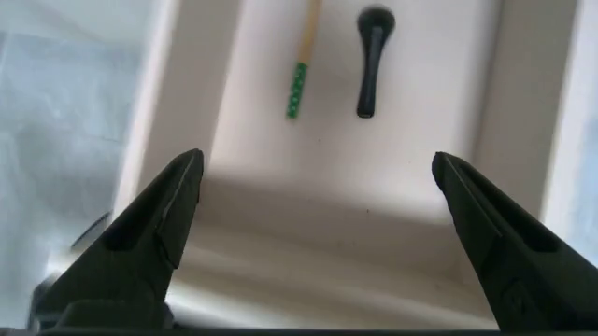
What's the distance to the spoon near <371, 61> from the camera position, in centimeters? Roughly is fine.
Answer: 39 cm.
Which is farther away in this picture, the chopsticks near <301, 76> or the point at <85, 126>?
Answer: The point at <85, 126>.
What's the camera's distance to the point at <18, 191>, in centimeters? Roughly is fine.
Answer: 93 cm.
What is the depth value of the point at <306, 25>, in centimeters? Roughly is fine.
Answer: 41 cm.
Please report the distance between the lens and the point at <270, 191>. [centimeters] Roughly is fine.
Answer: 40 cm.
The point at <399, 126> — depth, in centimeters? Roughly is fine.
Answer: 38 cm.
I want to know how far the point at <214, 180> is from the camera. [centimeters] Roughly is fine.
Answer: 41 cm.
